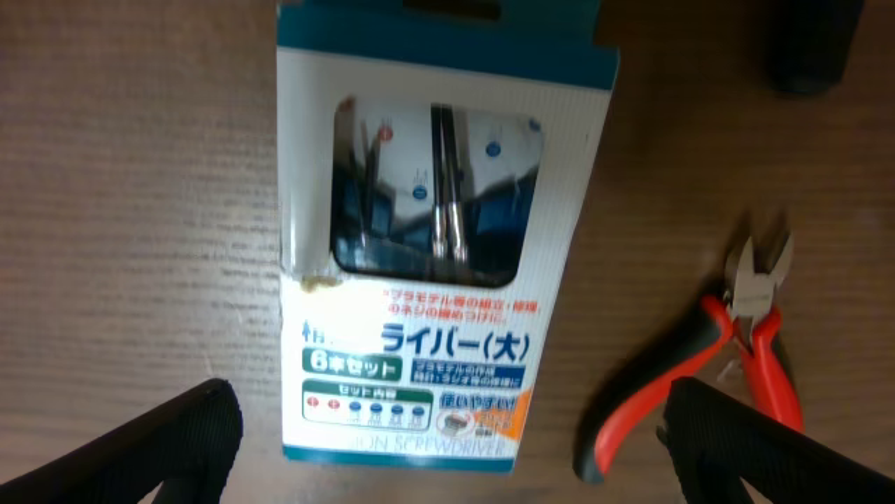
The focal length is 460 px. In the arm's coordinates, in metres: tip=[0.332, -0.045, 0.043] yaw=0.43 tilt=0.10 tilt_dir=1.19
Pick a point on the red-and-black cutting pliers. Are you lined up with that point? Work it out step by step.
Red-and-black cutting pliers: at (734, 314)
Spot straight below the gripper: (434, 334)
Offset right in the picture ≈ 0.095 m
Offset up in the picture ≈ -0.003 m
Picture right, in the arm's axes = (cos(yaw), sin(yaw)) = (cos(0.43), sin(0.43)) = (0.909, 0.417)
Picture up, in the arm's axes = (-sin(yaw), cos(yaw)) = (-0.417, 0.909)
Move = offset right · picture right + offset up · picture up = 0.095 · (0.909, 0.417) + (-0.003) · (-0.417, 0.909) = (0.088, 0.037) m
Goal = tip + move = (0.332, -0.045) + (0.088, 0.037) = (0.420, -0.008) m
Length of the move = √(0.088² + 0.037²) = 0.095 m
Lined up (within 0.02 m)? 0.095 ≥ 0.02, so no
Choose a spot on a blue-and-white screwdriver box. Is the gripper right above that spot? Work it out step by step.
Blue-and-white screwdriver box: at (434, 102)
Spot straight below the gripper: (434, 334)
Offset right in the picture ≈ 0.001 m
Offset up in the picture ≈ 0.061 m
Picture right, in the arm's axes = (cos(yaw), sin(yaw)) = (cos(0.43), sin(0.43)) = (0.909, 0.417)
Picture up, in the arm's axes = (-sin(yaw), cos(yaw)) = (-0.417, 0.909)
Move = offset right · picture right + offset up · picture up = 0.001 · (0.909, 0.417) + 0.061 · (-0.417, 0.909) = (-0.025, 0.056) m
Goal = tip + move = (0.332, -0.045) + (-0.025, 0.056) = (0.307, 0.011) m
Length of the move = √((-0.025)² + 0.056²) = 0.061 m
Lined up (within 0.02 m)? 0.061 ≥ 0.02, so no
